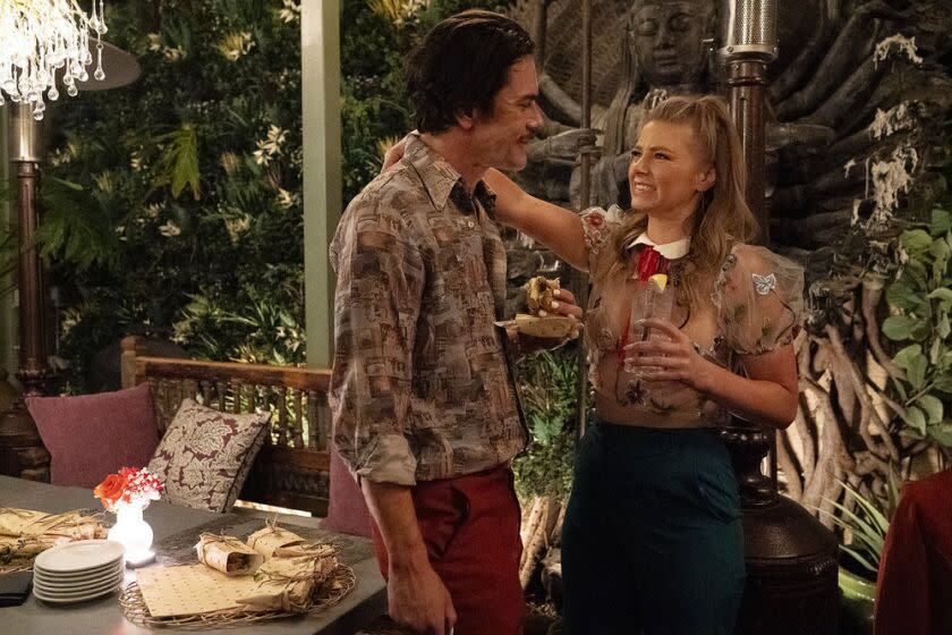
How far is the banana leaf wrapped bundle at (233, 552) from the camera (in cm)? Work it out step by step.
Edges: (198, 541), (257, 569)
Real size ≈ 14.9 cm
Size in the image = sqrt((257 - 198)^2 + (569 - 541)^2) = 65 px
Focal length ≈ 820 px
Depth = focal length * real size / size in the image = 820 * 14.9 / 65 = 188.0 cm
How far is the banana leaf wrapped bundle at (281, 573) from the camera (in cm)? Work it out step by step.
Edges: (240, 608), (335, 549)
Real size ≈ 23.7 cm
Size in the image = sqrt((335 - 240)^2 + (608 - 549)^2) = 112 px
Depth = focal length * real size / size in the image = 820 * 23.7 / 112 = 173.5 cm
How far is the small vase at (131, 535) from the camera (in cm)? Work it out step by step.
Edges: (131, 503), (131, 567)
Real size ≈ 16.0 cm
Size in the image = 567 - 503 = 64 px
Depth = focal length * real size / size in the image = 820 * 16.0 / 64 = 205.0 cm
